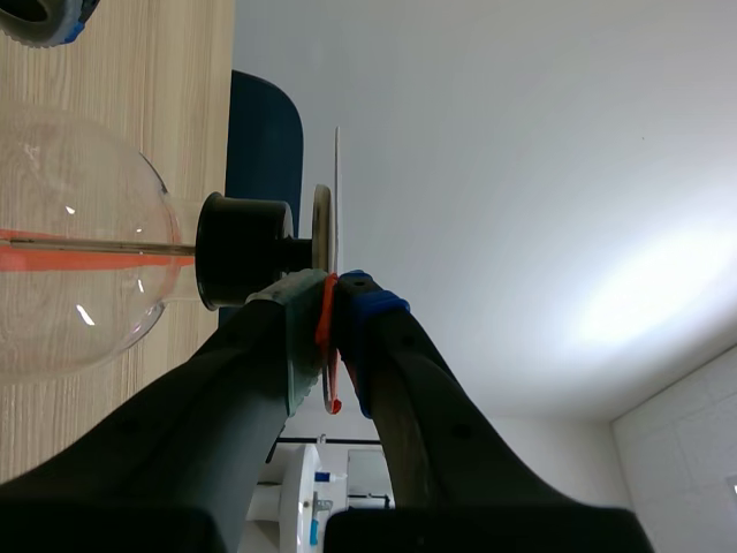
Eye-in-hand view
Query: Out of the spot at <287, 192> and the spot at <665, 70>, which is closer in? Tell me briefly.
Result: The spot at <287, 192>.
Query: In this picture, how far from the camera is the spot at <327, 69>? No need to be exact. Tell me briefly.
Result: Depth: 96 centimetres.
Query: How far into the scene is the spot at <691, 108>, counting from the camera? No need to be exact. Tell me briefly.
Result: I'd say 100 centimetres.
